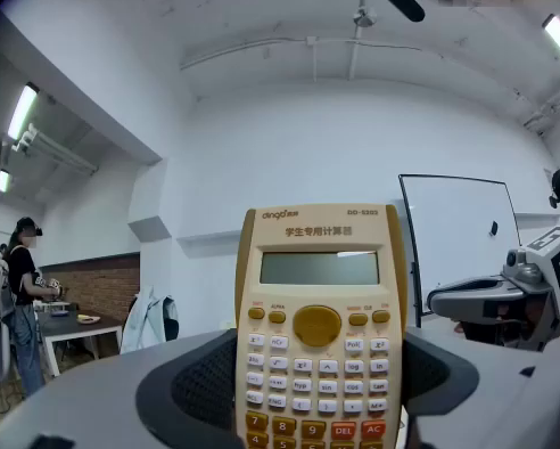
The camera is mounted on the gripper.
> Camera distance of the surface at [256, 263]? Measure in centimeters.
8.7 cm
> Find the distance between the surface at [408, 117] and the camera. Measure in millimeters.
1214 mm
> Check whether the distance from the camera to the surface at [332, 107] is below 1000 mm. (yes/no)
No
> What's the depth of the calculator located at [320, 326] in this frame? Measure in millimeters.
63 mm
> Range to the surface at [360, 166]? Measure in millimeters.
1165 mm
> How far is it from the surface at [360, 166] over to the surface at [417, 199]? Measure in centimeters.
48.4 cm
